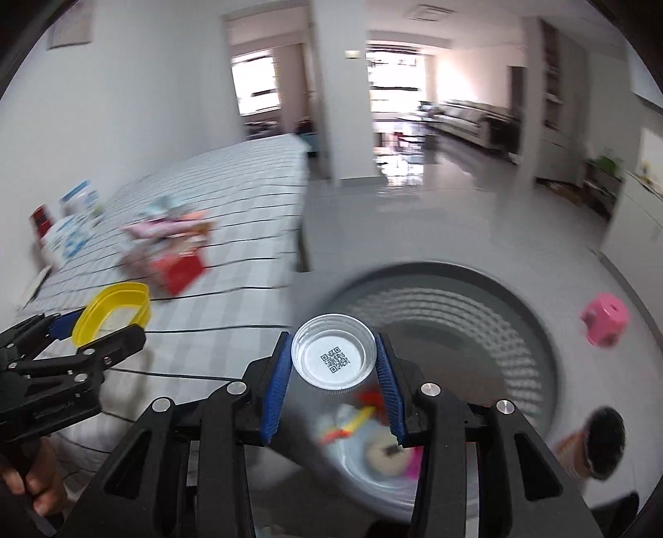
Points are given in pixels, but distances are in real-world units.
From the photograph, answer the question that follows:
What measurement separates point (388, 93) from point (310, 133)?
3547 millimetres

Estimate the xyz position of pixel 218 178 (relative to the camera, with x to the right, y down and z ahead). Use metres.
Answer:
(-0.290, -0.266, 0.563)

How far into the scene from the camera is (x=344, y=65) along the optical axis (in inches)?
61.30

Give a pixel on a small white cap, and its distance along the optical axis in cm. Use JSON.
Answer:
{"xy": [334, 358], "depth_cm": 12.3}

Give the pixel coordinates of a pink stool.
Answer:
(605, 319)

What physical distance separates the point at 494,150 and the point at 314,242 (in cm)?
388.4

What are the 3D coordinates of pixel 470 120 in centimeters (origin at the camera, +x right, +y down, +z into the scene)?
(269.6, -316.9, 367.4)

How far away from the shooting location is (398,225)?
67.54 inches

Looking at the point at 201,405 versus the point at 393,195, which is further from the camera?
the point at 393,195

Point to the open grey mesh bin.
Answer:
(497, 315)

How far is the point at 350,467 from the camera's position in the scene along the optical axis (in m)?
0.32

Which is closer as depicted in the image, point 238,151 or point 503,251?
point 238,151

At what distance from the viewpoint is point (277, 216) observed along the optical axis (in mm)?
344

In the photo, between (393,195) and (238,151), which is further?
(393,195)

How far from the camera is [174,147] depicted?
1.29 metres

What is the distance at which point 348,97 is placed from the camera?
176.7 centimetres

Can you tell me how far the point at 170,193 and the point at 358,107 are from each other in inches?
75.82

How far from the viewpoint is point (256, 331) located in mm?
195

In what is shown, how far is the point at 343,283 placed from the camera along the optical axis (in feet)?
0.86

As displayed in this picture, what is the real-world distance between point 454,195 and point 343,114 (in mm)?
1253
